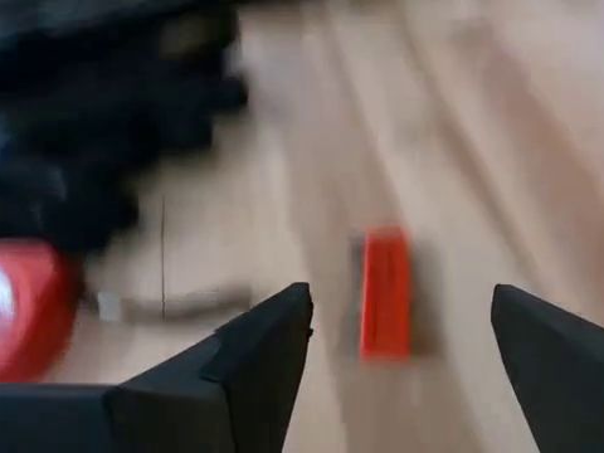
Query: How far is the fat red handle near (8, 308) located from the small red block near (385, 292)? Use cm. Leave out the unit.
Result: 14.2
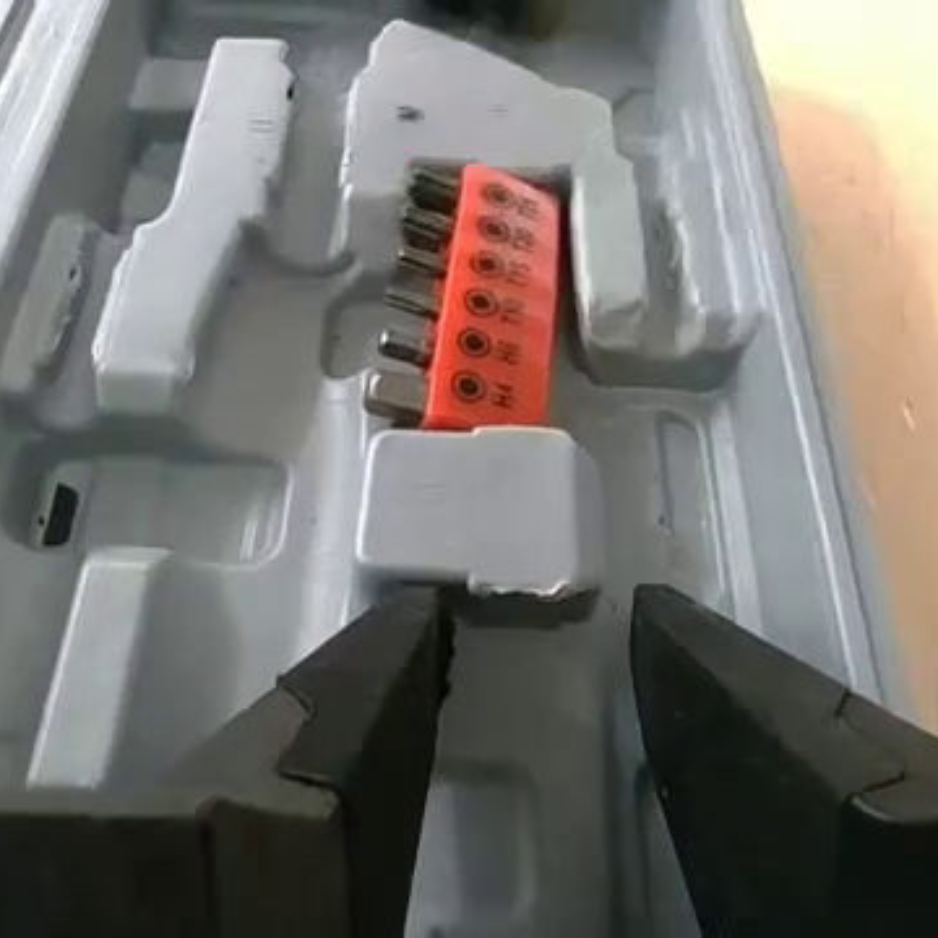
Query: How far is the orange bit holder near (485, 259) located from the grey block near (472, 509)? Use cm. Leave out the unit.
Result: 4.2
